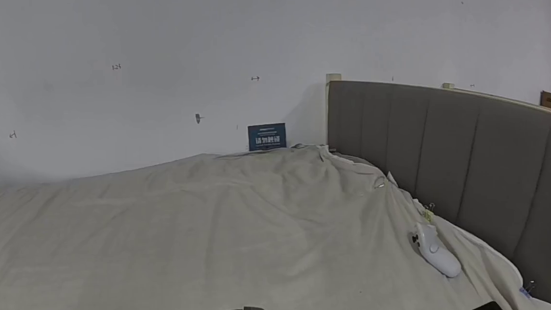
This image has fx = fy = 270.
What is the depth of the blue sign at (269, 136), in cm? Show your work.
Physical span ≈ 17.7 cm
Endpoints: (248, 138), (285, 135)
Span in pixels = √((285 − 248)² + (138 − 135)²) = 37 px
Distance from the camera = focal length × physical span ÷ span in pixels = 270 × 17.7 ÷ 37 = 129.2 cm
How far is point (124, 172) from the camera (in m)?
1.127
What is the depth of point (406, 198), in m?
0.600
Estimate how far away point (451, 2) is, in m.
1.070
